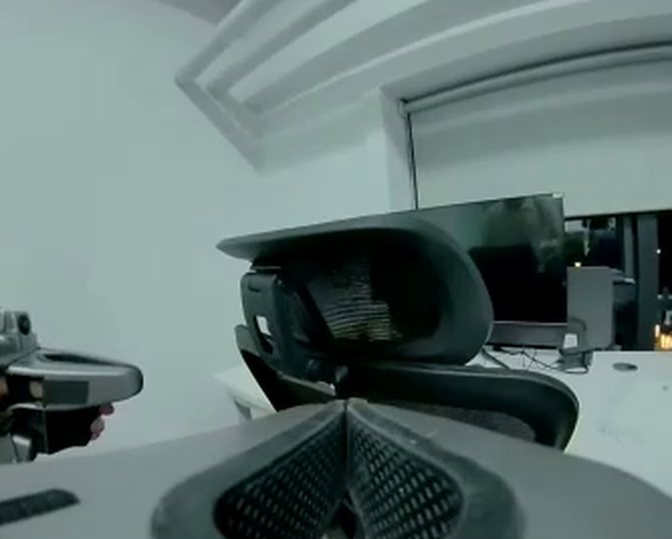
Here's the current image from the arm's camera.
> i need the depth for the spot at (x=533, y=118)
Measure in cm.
Roughly 99.0 cm
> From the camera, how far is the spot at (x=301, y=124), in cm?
Roughly 147.2 cm
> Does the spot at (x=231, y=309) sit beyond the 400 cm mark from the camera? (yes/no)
No
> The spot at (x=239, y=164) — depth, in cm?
Roughly 157.7 cm
